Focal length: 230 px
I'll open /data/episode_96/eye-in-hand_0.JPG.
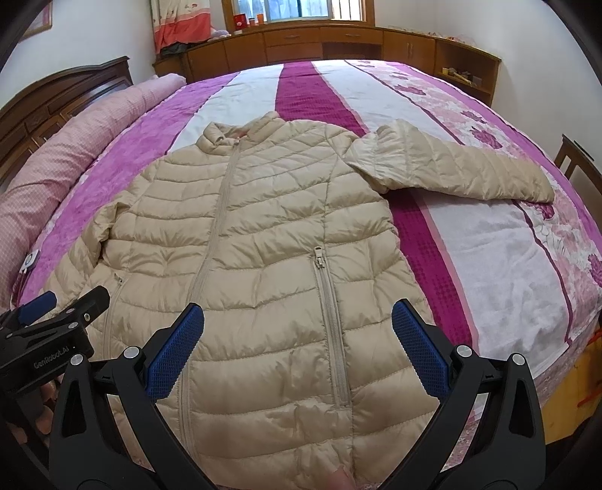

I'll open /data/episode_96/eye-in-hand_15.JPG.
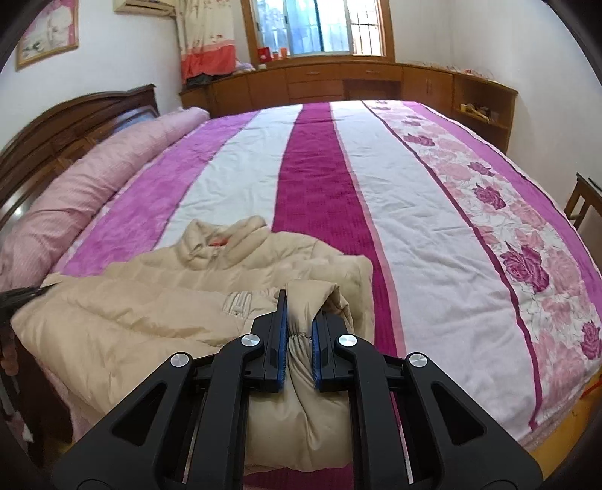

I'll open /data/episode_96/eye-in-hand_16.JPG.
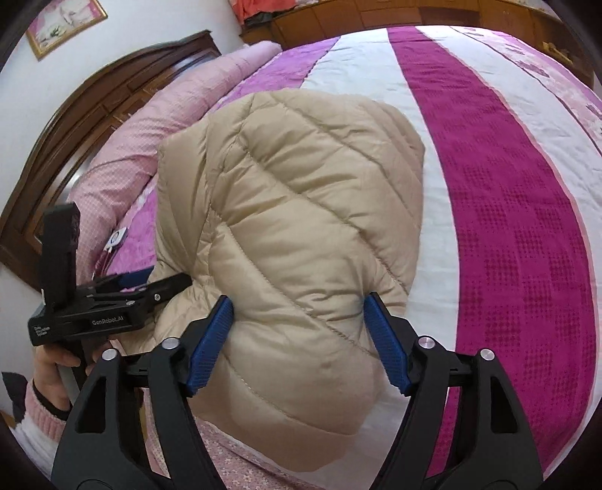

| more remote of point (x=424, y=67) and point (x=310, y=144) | point (x=424, y=67) |
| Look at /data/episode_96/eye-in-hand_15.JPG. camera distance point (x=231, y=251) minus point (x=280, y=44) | -155.3 centimetres |
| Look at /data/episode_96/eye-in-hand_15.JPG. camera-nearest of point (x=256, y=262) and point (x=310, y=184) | point (x=256, y=262) |
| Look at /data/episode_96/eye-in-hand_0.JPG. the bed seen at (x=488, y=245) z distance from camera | 22.1 centimetres |
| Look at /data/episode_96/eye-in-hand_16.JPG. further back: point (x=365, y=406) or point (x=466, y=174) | point (x=466, y=174) |
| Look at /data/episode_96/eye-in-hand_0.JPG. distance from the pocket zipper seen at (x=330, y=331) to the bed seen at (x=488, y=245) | 23.6 centimetres |
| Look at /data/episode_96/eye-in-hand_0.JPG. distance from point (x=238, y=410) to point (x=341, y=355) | 9.6 centimetres |
